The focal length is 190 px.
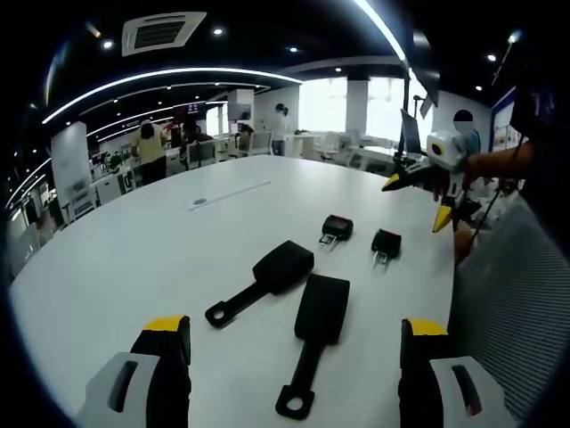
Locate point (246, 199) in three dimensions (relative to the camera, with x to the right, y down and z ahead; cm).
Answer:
(-11.7, -7.5, 46.8)

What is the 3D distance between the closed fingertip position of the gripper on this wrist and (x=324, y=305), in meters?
0.07

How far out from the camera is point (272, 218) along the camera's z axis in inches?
15.07

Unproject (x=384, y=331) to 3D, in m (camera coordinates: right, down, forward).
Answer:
(0.102, 0.114, 0.168)

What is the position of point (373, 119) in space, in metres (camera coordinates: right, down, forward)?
(1.661, -2.234, 3.107)

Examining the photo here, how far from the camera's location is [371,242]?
12.25 inches

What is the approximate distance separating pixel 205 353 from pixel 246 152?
2.60 m

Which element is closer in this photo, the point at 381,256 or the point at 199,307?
the point at 199,307

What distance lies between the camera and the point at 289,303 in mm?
208

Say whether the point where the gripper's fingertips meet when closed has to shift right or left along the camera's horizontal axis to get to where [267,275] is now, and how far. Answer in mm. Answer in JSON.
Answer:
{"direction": "left", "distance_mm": 33}

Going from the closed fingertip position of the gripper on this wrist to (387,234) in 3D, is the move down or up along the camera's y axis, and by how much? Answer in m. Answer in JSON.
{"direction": "up", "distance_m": 0.049}

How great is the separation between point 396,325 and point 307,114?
16.035 feet

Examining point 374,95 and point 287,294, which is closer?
point 287,294

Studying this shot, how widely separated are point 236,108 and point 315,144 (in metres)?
2.74

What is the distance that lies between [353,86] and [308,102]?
1250 mm

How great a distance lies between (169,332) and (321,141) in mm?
4038

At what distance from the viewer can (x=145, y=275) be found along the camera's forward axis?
226 millimetres

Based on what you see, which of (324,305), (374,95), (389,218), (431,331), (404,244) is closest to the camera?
(431,331)

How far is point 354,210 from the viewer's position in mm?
415

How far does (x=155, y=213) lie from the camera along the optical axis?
41.3 centimetres

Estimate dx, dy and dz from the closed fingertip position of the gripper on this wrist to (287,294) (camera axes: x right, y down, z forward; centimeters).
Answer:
(-0.9, 2.2, 10.3)

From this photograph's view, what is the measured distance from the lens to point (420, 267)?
25.0 centimetres

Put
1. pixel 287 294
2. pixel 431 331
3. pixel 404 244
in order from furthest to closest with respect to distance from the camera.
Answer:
1. pixel 404 244
2. pixel 287 294
3. pixel 431 331

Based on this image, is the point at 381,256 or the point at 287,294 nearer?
the point at 287,294

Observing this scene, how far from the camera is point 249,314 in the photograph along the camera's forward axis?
19.3 centimetres

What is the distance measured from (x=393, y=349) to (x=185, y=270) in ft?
0.95

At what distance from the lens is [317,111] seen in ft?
12.67
